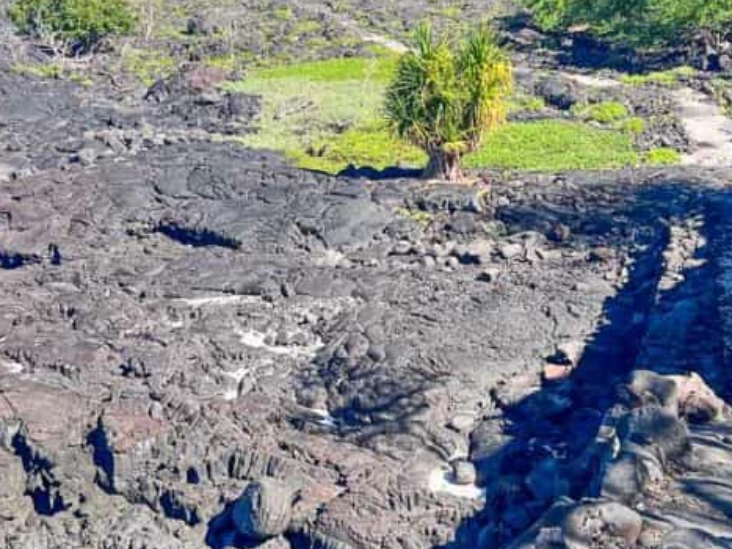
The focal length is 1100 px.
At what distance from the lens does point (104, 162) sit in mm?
29976

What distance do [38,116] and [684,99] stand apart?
22.6 m

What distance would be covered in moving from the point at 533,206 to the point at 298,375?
10368 millimetres

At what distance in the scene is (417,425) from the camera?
16002 millimetres

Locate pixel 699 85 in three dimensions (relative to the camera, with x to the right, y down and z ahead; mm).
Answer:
(12620, -7144, 41123)

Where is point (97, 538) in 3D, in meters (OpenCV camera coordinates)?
(-3.32, 3.27, 13.93)

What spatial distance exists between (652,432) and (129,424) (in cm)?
815

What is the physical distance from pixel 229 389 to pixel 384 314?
3.78 metres

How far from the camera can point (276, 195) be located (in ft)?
88.5

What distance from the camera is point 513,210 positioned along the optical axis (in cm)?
2601

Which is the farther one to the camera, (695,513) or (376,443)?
(376,443)

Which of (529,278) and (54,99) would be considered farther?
(54,99)

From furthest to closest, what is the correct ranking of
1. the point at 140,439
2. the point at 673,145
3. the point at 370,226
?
the point at 673,145, the point at 370,226, the point at 140,439

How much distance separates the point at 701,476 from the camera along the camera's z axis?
918 centimetres

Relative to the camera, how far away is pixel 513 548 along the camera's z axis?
757 centimetres

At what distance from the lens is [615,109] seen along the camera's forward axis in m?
36.3

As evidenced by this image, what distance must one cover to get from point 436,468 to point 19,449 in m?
5.70

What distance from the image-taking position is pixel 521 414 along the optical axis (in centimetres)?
1657

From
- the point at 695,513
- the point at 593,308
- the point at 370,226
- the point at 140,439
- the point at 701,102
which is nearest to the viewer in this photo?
the point at 695,513

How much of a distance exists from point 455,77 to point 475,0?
157ft

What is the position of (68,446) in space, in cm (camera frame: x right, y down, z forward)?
(-406, 233, 1526)

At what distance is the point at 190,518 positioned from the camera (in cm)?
1427

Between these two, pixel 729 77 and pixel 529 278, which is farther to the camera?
pixel 729 77
